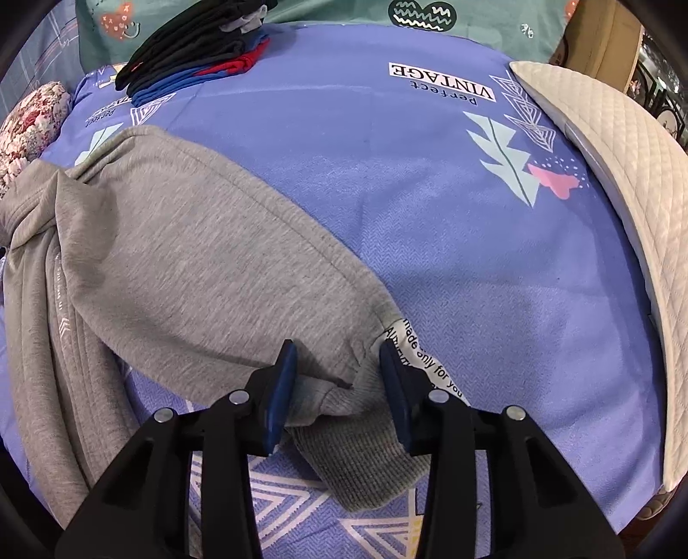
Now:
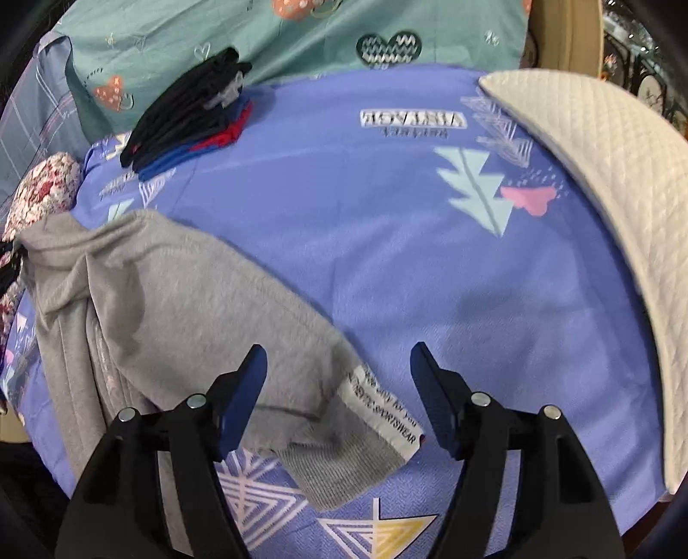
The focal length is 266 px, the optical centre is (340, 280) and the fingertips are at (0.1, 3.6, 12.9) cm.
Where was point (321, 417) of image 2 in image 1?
[352, 384]
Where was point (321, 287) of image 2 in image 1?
[346, 222]
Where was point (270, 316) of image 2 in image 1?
[283, 246]
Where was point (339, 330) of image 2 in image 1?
[373, 273]
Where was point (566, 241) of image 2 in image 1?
[588, 229]
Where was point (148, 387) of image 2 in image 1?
[108, 329]
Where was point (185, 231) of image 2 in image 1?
[180, 143]
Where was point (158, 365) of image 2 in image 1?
[125, 303]
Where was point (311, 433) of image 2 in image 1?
[342, 404]
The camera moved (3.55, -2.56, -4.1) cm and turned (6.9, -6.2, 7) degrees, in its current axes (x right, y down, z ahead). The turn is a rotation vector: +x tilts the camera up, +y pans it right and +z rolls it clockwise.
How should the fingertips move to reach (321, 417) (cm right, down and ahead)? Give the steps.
Match in image 1: (352, 384)
Lens distortion: noticeable, but triangulation still works here
Without the rotation = (352, 384) rotated by (-6.9, 6.2, -7) degrees = (398, 420)
Shift in x = 398 − 321 = 77 px
Pixels from centre = 398 − 340 = 58 px
Depth = (focal length × move right − pixels from centre × move ahead) ÷ shift = (266 × 3.55 − 58 × (-4.1)) ÷ 77 = (944.3 − (-237.8)) ÷ 77 = 1182.1 ÷ 77 = 15.4 cm
Right of the camera ≈ -1.2 cm
Down from the camera ≈ 8.8 cm
From the fingertips = (right, down, depth) − fingertips = (-1.2, 8.8, 15.4) − (0.1, 3.6, 12.9) = (-1.3, 5.2, 2.5) cm
Would the fingertips close on that exact spot? no
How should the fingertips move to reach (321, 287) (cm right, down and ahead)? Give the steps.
Match in image 1: (346, 222)
Lens distortion: small
Without the rotation = (346, 222) rotated by (-6.9, 6.2, -7) degrees = (369, 252)
Shift in x = 369 − 321 = 48 px
Pixels from centre = 369 − 340 = 29 px
Depth = (focal length × move right − pixels from centre × move ahead) ÷ shift = (266 × 3.55 − 29 × (-4.1)) ÷ 48 = (944.3 − (-118.9)) ÷ 48 = 1063.2 ÷ 48 = 22.2 cm
Right of the camera = (x − centre x) × depth ÷ focal length = (321 − 340) × 22.2 ÷ 266 = -1.6 cm
Down from the camera = (y − centre y) × depth ÷ focal length = (287 − 280) × 22.2 ÷ 266 = 0.6 cm
From the fingertips = (right, down, depth) − fingertips = (-1.6, 0.6, 22.2) − (0.1, 3.6, 12.9) = (-1.7, -3.0, 9.3) cm
Would the fingertips close on that exact spot? no
